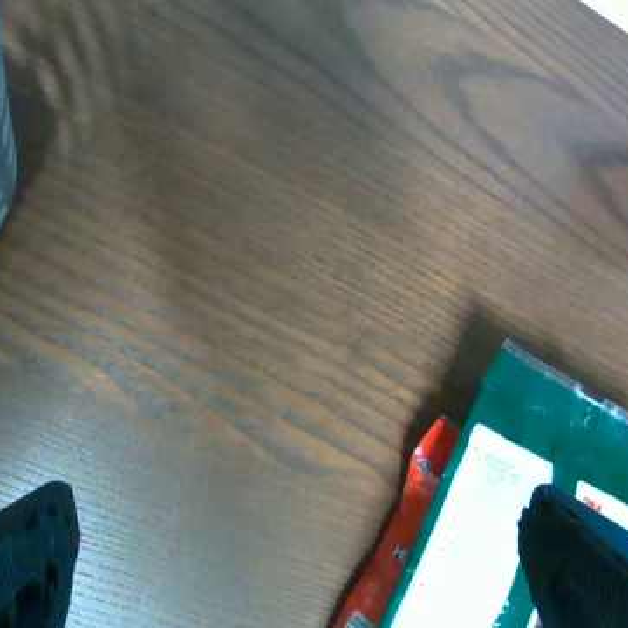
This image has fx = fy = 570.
For alignment with the red snack bag at (367,602), how should the TCP move sideways and vertically in the tool frame? In millimeters, please. 36 mm right and 183 mm down
Am I to the right of the package at (548,435), meaning I should slide left? Nope
how far till the fingertips are even with the red snack bag at (367,602)
In millimeters, please. 121 mm
Is the package at (548,435) still farther away than 330 mm along the line the tool tip is pointing? Nope
